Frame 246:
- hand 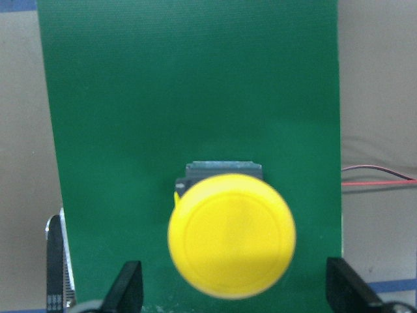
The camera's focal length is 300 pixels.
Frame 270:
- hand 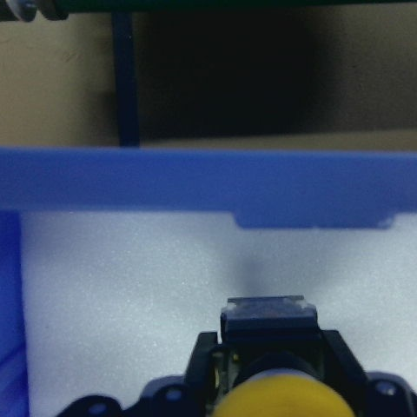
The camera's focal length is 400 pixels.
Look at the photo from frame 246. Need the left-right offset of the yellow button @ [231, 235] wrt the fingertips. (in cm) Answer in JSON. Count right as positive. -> {"right_cm": -0.2}
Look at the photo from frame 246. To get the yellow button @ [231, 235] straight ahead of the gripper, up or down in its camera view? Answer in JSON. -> {"result": "up"}
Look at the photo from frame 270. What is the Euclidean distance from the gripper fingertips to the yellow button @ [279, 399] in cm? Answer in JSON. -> {"result_cm": 5.4}
